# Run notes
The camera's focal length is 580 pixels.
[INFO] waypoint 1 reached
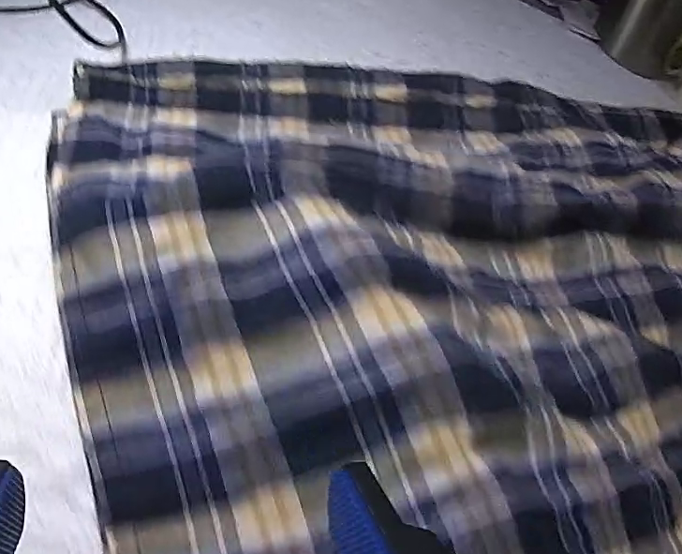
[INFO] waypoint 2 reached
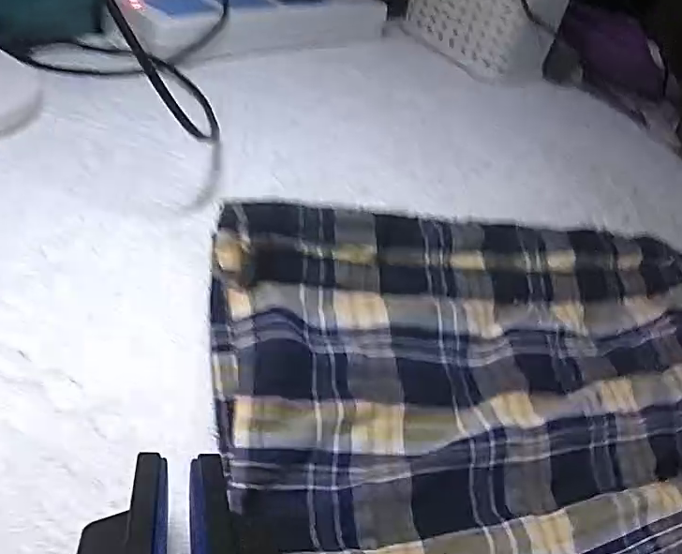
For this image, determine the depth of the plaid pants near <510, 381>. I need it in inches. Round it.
Around 7 inches.

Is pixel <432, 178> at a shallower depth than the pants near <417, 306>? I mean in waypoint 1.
No.

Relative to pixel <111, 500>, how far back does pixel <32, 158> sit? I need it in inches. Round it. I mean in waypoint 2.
It's 3 inches farther away.

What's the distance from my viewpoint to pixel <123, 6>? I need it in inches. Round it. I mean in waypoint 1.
Depth: 12 inches.

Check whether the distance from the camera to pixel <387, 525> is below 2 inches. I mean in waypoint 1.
No.

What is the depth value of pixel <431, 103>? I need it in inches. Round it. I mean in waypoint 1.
The depth is 10 inches.

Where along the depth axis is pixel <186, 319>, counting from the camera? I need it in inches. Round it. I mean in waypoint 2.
I'd estimate 7 inches.

